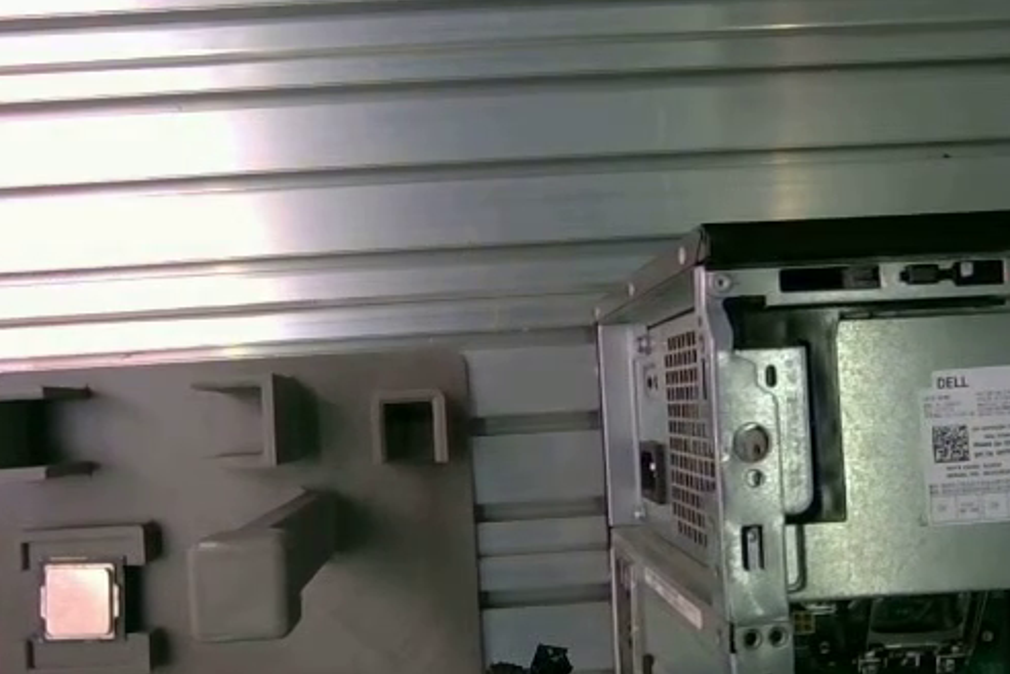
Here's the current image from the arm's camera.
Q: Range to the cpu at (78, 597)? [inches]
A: 13.8
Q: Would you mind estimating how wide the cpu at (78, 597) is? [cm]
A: 3.4
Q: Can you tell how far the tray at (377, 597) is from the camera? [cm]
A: 36.8
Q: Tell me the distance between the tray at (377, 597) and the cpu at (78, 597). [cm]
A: 13.0
